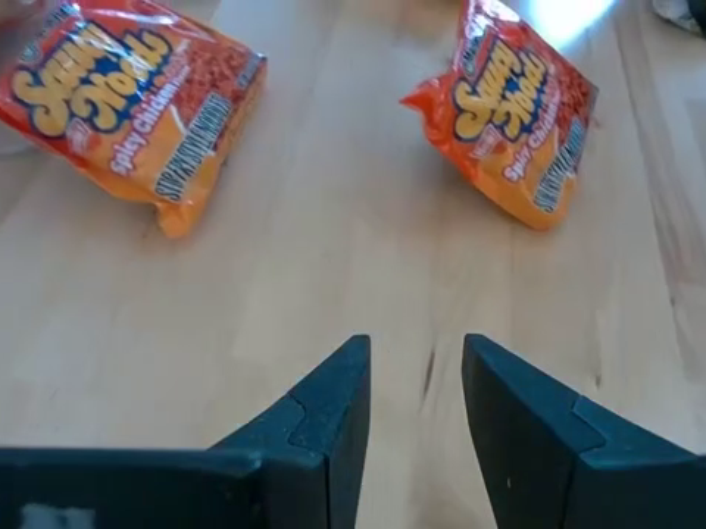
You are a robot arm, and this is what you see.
What's the straight-line gap from fingertip to the packet at (128, 90)? Answer in cm. Just the number.
22.3
